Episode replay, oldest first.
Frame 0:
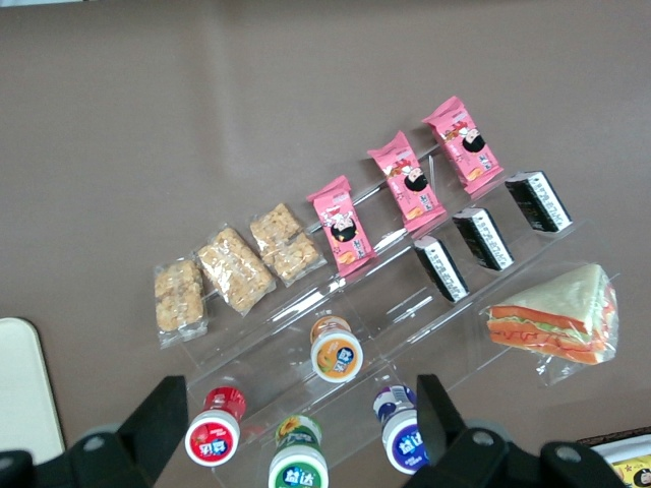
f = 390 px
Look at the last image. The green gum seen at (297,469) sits 35.6cm from the camera.
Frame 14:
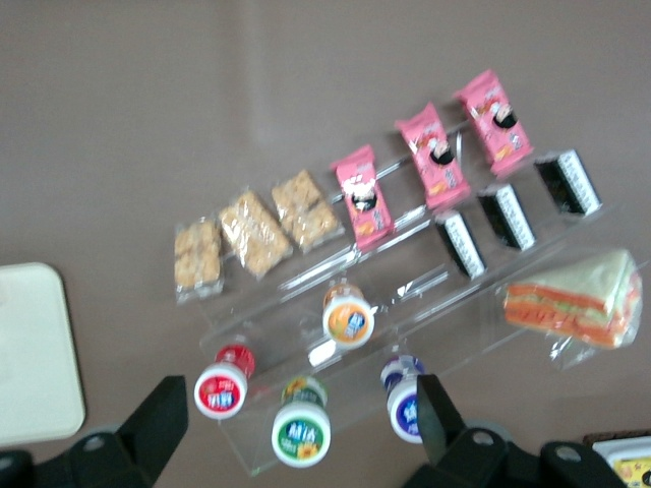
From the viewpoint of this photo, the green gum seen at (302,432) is 36.3cm away.
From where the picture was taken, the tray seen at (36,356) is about 58.5cm away.
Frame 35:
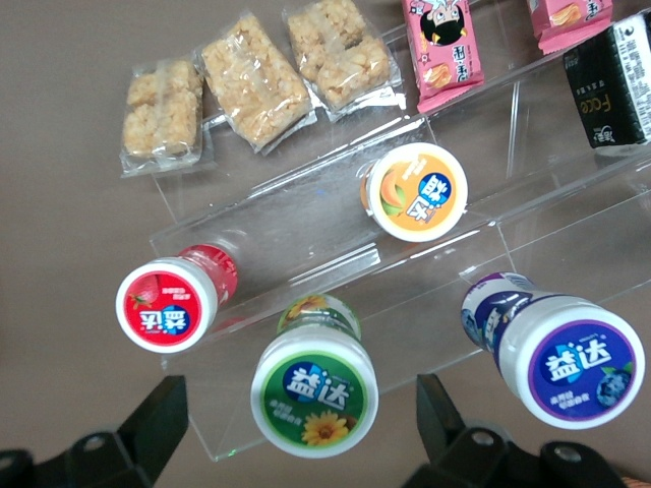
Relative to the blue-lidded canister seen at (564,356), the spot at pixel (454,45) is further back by 14.0cm.
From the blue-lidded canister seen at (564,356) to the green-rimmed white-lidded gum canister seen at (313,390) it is 10.6cm.
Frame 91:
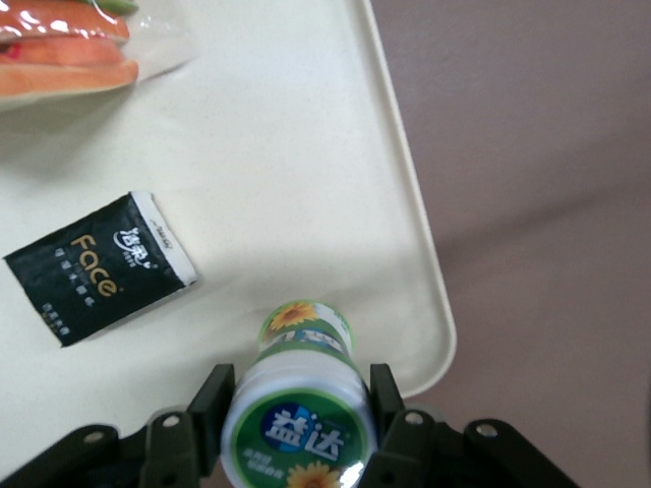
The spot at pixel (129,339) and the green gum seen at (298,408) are 14.2cm apart.
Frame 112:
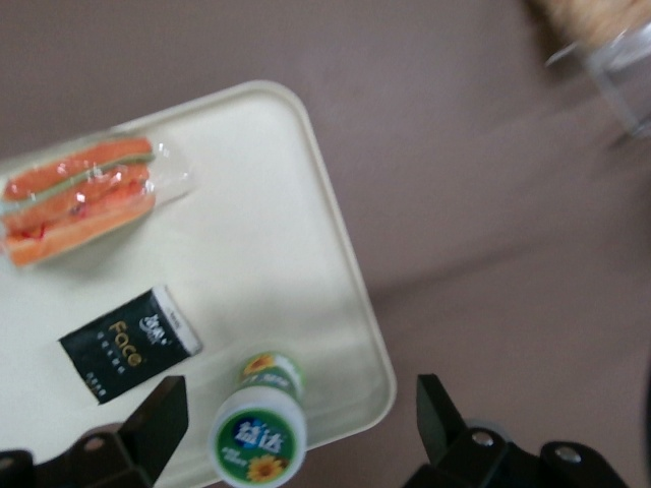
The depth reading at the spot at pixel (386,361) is 29.6cm.
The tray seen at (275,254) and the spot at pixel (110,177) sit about 11.8cm from each other.
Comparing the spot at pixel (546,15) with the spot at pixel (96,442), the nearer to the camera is the spot at pixel (96,442).
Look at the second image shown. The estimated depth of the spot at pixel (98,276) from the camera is 57.8cm.
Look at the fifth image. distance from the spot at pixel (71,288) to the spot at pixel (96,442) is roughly 22.9cm
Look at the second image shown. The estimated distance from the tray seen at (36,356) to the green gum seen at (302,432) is 47.3cm.
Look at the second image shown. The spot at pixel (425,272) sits 58.2cm from the camera.
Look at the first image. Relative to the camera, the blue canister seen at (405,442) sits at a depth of 36.1cm.
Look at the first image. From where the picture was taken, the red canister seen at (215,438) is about 41.1cm away.
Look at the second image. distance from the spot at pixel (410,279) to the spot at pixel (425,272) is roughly 2.5cm
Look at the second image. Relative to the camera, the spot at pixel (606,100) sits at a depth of 56.0cm.
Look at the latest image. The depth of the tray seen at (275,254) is 29.0cm.
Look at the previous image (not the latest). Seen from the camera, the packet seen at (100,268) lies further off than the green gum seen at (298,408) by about 6.1cm.
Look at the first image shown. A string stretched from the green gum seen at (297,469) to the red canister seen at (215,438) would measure 10.6cm.
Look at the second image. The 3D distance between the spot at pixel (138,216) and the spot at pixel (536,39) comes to 62.8cm.
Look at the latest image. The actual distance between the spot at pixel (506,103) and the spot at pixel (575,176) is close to 7.8cm.
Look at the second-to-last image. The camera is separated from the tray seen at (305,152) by 21.1cm.
